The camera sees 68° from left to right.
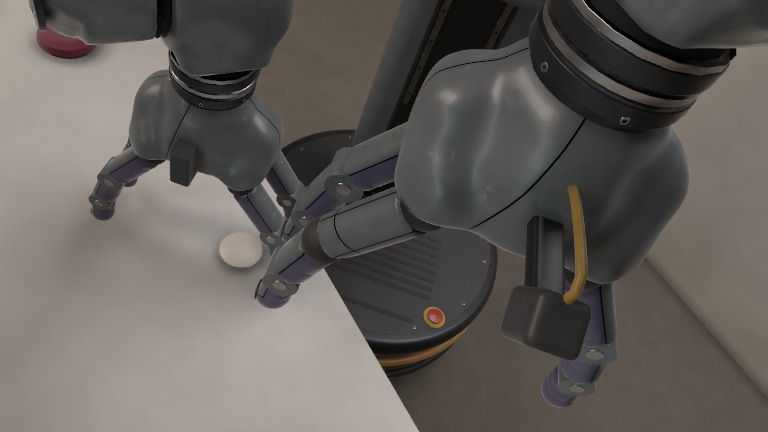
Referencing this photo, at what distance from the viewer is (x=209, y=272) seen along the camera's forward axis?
0.552m

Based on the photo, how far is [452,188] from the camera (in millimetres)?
206

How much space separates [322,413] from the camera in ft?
1.652

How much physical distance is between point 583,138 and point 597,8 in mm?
40

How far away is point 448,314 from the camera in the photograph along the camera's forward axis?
118.6 cm

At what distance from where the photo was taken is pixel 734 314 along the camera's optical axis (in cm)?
164.7

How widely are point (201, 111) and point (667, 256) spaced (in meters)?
1.721

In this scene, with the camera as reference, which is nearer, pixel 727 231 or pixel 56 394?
pixel 56 394

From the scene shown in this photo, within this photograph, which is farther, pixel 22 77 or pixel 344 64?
pixel 344 64

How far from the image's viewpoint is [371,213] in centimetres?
23.9

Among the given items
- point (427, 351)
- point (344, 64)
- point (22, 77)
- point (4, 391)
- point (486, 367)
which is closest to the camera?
point (4, 391)

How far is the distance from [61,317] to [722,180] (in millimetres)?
1634

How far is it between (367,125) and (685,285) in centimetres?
120.1

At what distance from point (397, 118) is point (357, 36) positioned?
1089 mm

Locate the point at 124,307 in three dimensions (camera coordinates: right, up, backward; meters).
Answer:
(-0.233, -0.082, -0.509)

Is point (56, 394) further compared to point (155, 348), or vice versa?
point (155, 348)

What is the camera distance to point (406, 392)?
52.66 inches

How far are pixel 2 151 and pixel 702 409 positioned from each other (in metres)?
1.701

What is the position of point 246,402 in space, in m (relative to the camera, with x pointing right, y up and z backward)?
(-0.119, -0.162, -0.491)

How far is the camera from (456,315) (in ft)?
3.904

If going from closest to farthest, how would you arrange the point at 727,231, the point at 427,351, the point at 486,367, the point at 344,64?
the point at 427,351 < the point at 486,367 < the point at 727,231 < the point at 344,64

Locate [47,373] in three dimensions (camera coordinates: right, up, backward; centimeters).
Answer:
(-27.3, -12.8, -46.0)

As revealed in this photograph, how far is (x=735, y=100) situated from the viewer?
58.25 inches
